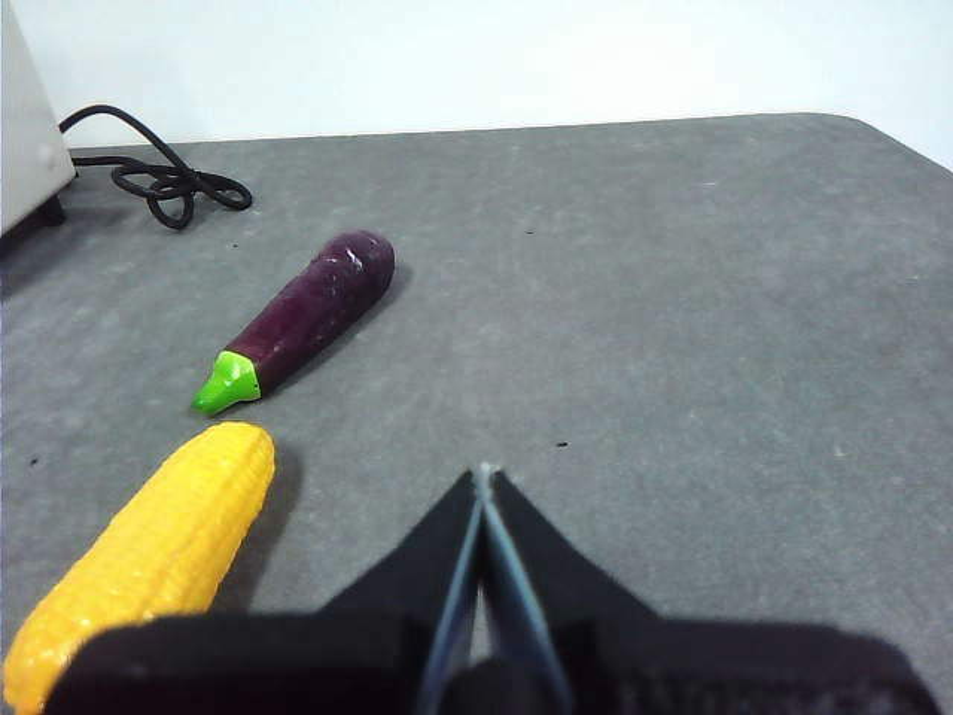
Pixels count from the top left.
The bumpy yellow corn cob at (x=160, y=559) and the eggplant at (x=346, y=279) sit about 20.6cm from each other.
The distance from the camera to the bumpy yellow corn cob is 21.5cm.
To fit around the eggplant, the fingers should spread 3.6cm.
